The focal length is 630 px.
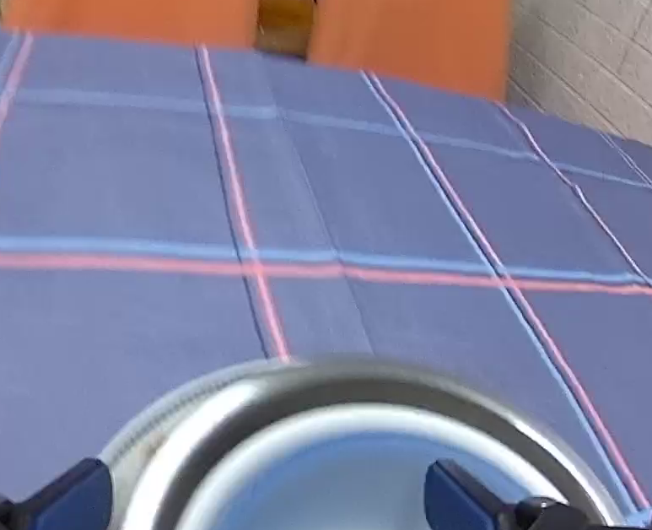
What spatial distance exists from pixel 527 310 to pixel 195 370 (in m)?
0.196

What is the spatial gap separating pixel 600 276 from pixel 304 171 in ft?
0.697

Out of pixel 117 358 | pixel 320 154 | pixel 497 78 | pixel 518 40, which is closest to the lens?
pixel 117 358

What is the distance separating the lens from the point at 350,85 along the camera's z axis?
20.56 inches

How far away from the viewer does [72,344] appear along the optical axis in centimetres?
23.1

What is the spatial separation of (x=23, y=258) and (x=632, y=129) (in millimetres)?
965

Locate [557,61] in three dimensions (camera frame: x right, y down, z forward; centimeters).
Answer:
(44.6, -39.7, 111.2)

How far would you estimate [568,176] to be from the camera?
0.527 metres

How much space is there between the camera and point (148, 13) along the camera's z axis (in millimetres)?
814

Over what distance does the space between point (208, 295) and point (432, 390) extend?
0.469 feet

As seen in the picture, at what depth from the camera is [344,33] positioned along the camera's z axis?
93.8cm

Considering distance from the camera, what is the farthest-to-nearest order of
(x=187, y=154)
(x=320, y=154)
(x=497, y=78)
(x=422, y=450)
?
(x=497, y=78) > (x=320, y=154) > (x=187, y=154) > (x=422, y=450)

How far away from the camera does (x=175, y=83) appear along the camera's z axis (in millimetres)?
434

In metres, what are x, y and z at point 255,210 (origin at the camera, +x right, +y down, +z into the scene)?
(-0.038, -0.030, 0.339)

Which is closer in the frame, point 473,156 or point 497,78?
point 473,156

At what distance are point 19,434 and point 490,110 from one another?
518mm

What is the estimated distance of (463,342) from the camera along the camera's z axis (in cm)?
30.5

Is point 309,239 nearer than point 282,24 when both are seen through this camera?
Yes

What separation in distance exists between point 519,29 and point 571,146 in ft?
2.448

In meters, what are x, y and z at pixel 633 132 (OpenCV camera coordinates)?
(0.509, -0.227, 0.941)

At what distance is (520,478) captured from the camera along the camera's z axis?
15.2 cm

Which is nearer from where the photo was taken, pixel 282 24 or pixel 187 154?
pixel 187 154

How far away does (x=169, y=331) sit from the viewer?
0.253 m
